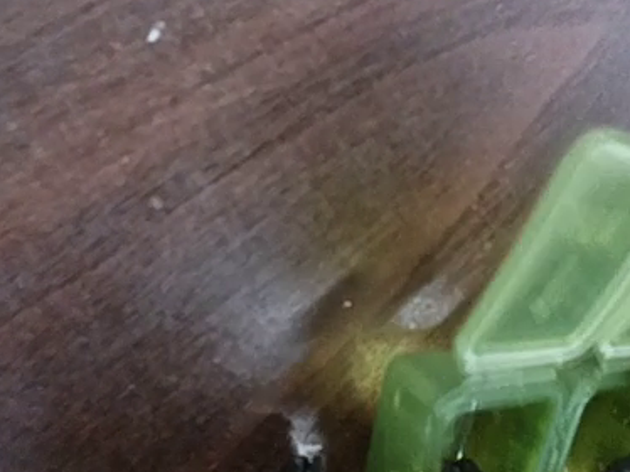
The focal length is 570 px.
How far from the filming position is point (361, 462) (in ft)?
0.342

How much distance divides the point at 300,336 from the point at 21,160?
56mm

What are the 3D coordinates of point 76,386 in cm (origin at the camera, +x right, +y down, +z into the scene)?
(-4.0, 2.5, 8.7)

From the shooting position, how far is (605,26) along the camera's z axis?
0.409 feet

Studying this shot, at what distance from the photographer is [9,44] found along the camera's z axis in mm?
82

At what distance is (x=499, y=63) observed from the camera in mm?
113

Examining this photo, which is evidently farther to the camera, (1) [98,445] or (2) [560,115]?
(2) [560,115]

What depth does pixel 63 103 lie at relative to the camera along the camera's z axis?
0.280 ft

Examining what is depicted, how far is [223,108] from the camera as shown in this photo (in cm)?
9.4

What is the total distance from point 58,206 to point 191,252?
0.023m

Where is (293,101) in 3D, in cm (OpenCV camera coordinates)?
(-0.4, -2.4, 9.8)

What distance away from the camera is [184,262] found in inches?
3.66

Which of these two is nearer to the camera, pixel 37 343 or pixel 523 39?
pixel 37 343

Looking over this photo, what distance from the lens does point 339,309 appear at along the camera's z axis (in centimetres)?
10.2

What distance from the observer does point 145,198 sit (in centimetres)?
9.0

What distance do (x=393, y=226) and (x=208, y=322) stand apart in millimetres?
38

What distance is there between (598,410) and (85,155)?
0.106 meters

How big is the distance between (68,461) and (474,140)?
0.321 ft

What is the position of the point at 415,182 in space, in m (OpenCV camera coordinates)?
(0.019, -0.010, 0.107)

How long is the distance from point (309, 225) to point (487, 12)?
0.061m

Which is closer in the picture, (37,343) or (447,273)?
(37,343)
